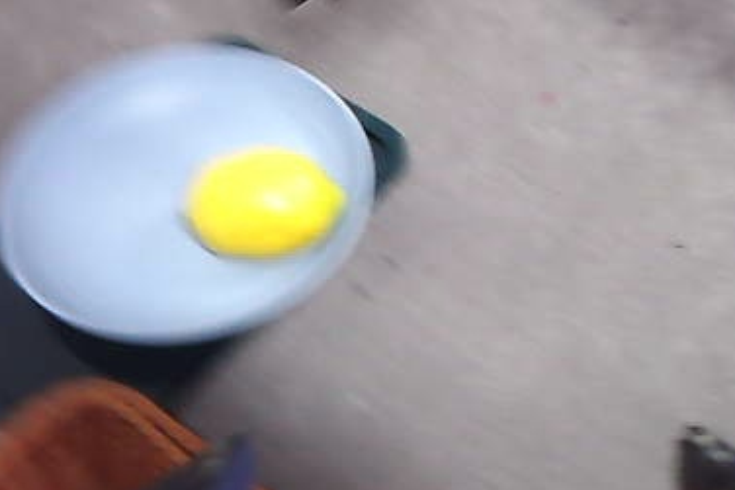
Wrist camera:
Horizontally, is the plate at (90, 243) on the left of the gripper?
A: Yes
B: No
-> A: Yes
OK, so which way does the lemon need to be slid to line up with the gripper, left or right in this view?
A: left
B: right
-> B: right
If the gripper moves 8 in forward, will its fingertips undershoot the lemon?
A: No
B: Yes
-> B: Yes
